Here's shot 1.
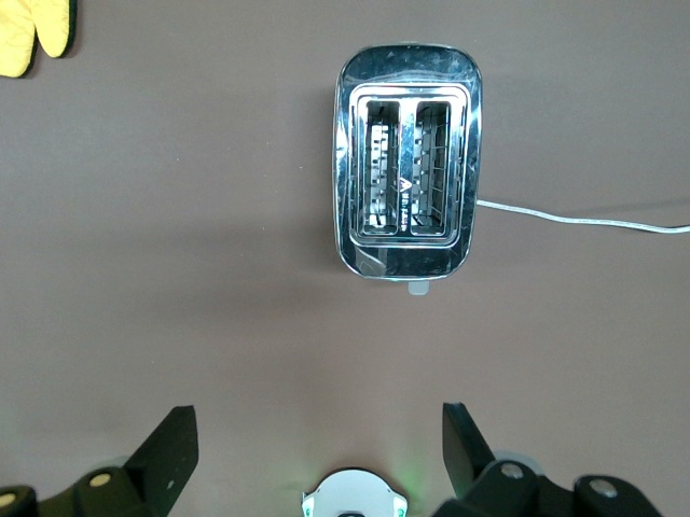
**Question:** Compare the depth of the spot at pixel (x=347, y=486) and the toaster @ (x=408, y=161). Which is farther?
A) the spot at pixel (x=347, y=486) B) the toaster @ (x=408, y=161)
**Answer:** A)

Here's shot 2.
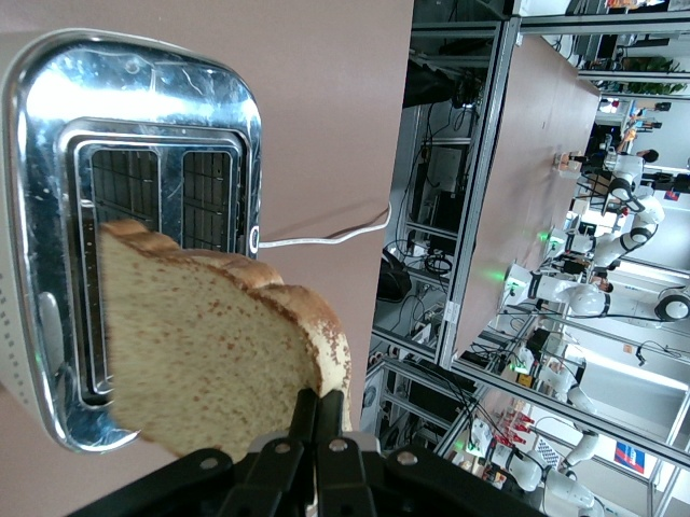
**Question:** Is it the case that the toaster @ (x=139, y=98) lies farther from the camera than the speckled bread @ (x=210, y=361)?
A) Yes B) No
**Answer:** A)

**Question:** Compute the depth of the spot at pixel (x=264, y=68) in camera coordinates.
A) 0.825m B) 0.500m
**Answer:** B)

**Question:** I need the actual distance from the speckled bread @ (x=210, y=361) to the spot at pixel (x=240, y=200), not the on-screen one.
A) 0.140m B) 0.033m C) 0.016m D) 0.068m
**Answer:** A)

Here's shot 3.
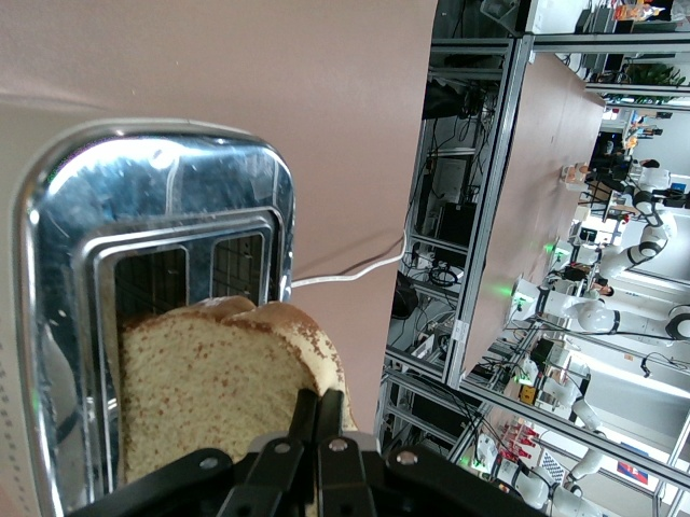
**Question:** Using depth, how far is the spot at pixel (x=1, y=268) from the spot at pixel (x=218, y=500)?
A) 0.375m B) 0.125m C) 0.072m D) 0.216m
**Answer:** B)

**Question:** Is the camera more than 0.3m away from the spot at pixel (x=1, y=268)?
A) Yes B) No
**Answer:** B)

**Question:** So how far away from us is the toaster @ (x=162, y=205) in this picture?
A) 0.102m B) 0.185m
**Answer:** B)

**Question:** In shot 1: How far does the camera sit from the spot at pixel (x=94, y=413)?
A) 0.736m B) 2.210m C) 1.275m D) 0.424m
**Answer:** A)

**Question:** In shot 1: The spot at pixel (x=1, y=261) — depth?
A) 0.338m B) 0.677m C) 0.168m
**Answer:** B)

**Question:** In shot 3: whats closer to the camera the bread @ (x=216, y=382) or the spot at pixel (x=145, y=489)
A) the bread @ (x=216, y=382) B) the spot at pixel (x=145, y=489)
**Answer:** B)

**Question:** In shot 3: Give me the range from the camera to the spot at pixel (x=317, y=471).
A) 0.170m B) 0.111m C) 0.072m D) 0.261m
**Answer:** B)

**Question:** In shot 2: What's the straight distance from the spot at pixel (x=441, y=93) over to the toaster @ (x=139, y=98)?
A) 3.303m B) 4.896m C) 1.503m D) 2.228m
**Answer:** C)

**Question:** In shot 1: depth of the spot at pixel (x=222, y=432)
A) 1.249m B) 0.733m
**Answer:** B)

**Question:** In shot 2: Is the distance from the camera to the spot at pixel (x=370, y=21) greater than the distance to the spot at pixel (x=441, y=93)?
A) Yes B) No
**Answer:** B)

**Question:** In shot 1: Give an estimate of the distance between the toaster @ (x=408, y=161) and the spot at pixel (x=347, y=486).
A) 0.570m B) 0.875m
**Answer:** A)

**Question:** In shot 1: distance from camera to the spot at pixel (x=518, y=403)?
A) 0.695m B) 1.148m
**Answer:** A)

